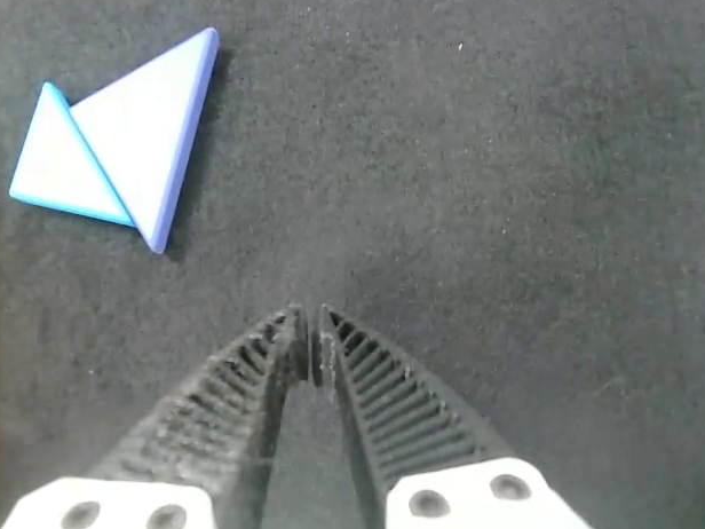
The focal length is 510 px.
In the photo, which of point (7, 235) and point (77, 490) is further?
point (7, 235)

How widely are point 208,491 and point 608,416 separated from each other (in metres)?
0.12

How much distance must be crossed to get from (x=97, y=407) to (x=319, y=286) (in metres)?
0.07

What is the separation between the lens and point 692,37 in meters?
0.17

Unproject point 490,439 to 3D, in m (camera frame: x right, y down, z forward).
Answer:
(0.023, 0.030, 0.088)

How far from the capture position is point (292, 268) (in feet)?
0.51

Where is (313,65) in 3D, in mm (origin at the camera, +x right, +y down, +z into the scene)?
(-12, -63, 163)

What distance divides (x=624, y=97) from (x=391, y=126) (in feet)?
0.25

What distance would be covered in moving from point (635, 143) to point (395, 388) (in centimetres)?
11.9

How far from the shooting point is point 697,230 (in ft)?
0.52

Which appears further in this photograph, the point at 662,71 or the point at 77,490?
the point at 662,71

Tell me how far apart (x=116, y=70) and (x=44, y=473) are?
120 millimetres

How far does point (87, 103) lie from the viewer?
15.1 cm

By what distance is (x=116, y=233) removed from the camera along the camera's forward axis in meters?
0.15

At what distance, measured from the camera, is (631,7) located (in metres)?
0.17

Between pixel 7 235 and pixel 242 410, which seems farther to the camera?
pixel 7 235

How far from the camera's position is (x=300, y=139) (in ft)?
0.53

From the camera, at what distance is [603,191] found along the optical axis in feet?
0.52

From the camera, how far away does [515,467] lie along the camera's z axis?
0.08 m

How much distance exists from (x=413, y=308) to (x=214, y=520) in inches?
3.61

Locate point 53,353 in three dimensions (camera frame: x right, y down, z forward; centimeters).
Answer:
(-8.5, 2.5, 15.0)
